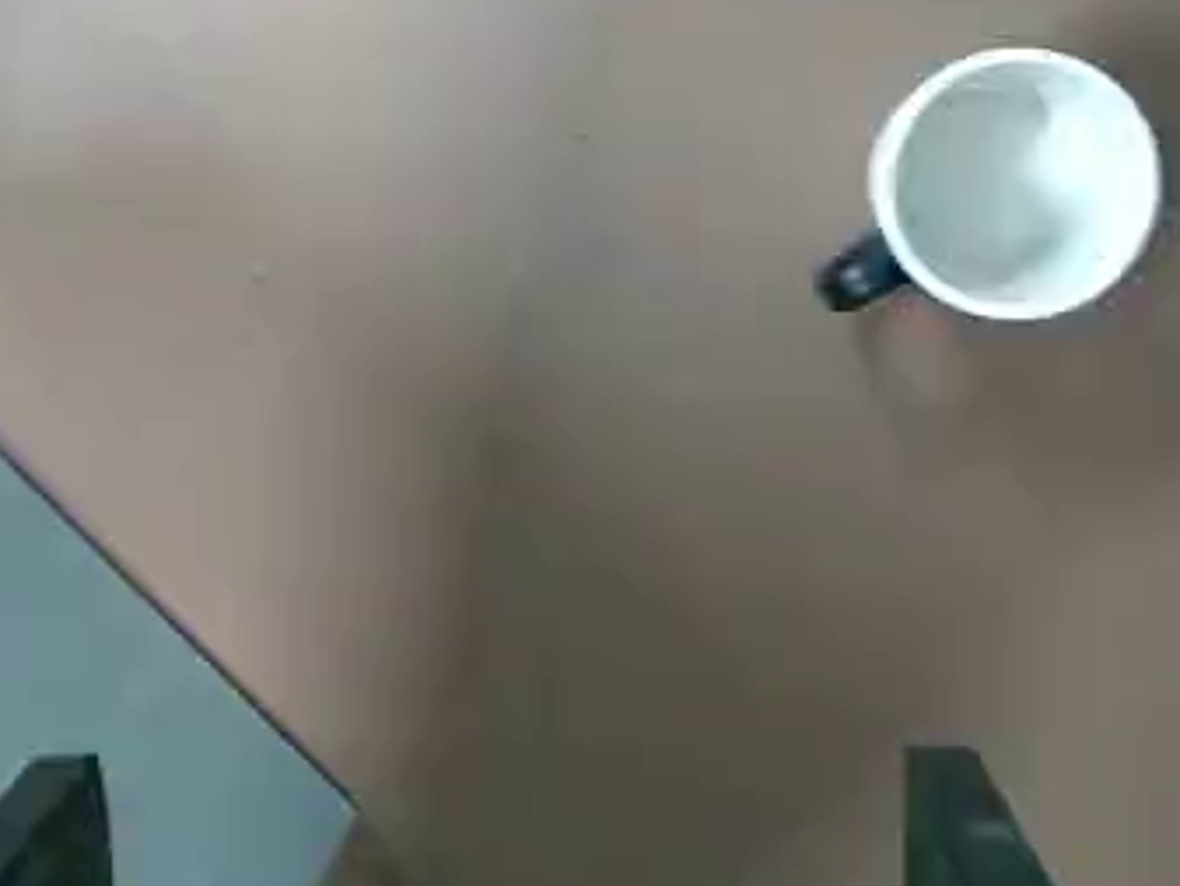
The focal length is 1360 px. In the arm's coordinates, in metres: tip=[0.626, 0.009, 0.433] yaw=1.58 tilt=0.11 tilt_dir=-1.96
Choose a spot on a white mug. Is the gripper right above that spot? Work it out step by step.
White mug: at (1013, 180)
Going straight down, the gripper lands at: (681, 345)
Error right in the picture ≈ 0.137 m
Error up in the picture ≈ 0.069 m
Picture right, in the arm's axes = (cos(yaw), sin(yaw)) = (cos(1.58), sin(1.58)) = (-0.009, 1.000)
Picture up, in the arm's axes = (-sin(yaw), cos(yaw)) = (-1.000, -0.009)
Move = error right · picture right + error up · picture up = 0.137 · (-0.009, 1.000) + 0.069 · (-1.000, -0.009) = (-0.070, 0.136) m
New position = tip + move = (0.626, 0.009) + (-0.070, 0.136) = (0.556, 0.145) m
Distance to move = √((-0.070)² + 0.136²) = 0.153 m
Lined up (within 0.02 m)? 0.153 ≥ 0.02, so no
